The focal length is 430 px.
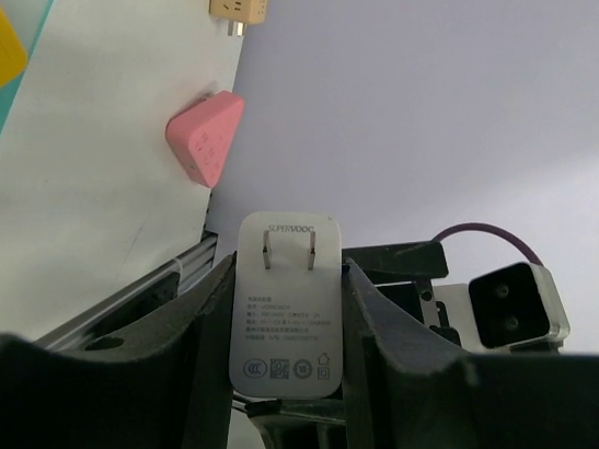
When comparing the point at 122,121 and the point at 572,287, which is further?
the point at 572,287

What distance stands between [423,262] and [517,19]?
0.63m

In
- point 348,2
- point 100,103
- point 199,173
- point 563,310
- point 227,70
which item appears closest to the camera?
point 563,310

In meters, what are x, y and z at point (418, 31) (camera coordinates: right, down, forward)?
(0.199, -0.323, 0.699)

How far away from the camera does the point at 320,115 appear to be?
29.53 inches

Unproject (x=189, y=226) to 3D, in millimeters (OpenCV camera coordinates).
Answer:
(-166, 2, 658)

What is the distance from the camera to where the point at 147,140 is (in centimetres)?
45.1

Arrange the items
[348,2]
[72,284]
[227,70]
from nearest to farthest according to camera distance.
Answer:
[72,284], [227,70], [348,2]

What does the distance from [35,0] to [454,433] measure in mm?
248

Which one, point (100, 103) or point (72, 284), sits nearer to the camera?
point (100, 103)

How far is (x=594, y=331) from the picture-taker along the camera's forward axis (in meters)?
0.75

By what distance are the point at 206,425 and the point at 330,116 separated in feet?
2.29

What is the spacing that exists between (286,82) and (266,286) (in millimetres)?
679

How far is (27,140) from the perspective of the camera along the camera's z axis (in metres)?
0.29

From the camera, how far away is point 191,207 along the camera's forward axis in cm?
64.0

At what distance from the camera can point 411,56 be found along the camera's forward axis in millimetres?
709

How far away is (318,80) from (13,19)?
588 millimetres

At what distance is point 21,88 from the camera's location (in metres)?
0.27

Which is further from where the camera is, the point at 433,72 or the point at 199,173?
the point at 433,72

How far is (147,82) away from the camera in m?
0.42

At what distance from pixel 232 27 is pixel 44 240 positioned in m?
0.35

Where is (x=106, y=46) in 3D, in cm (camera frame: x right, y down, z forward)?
(-15.5, -14.3, 34.2)

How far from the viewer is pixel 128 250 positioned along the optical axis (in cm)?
48.0
